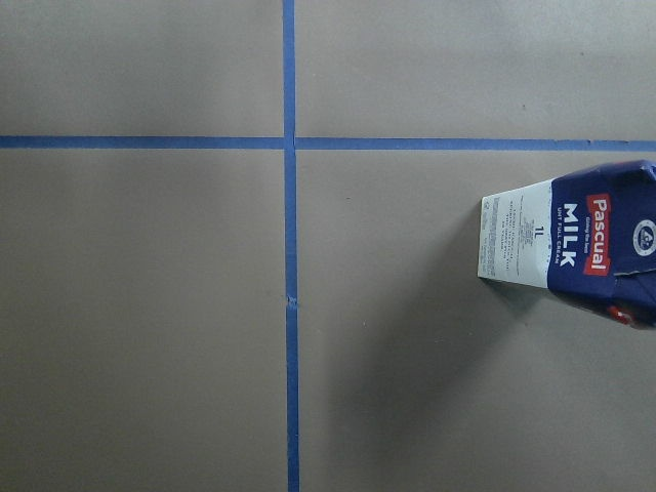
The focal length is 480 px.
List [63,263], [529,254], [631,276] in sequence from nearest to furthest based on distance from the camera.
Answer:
[631,276] < [529,254] < [63,263]

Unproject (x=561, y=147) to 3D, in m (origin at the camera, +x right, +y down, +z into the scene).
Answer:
(0.206, -0.090, 0.422)

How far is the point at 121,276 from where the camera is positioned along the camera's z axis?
395 millimetres

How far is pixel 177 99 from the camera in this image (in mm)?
395

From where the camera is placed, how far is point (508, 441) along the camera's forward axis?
423 millimetres

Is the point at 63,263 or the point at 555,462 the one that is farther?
the point at 555,462

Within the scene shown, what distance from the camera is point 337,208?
1.337 ft

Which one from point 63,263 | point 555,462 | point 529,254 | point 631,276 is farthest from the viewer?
point 555,462

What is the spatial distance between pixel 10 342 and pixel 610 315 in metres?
0.436

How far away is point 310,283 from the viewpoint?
1.335ft

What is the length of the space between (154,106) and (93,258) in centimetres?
13.6

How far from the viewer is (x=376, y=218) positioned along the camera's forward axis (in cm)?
41.0

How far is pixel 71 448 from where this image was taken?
0.394 m

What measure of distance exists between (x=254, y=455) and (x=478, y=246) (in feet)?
0.865

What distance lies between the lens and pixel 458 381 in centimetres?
41.9

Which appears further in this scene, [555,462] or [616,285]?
[555,462]

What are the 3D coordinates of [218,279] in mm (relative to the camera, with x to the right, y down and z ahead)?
(-92, 26, 401)

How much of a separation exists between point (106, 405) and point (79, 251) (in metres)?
0.130

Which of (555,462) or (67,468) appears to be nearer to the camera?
(67,468)

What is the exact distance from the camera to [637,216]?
0.796 ft

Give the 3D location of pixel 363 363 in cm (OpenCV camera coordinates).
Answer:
(3.0, 9.9, 41.2)

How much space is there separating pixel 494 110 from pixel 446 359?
222mm

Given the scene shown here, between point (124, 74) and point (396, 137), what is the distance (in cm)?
23.2
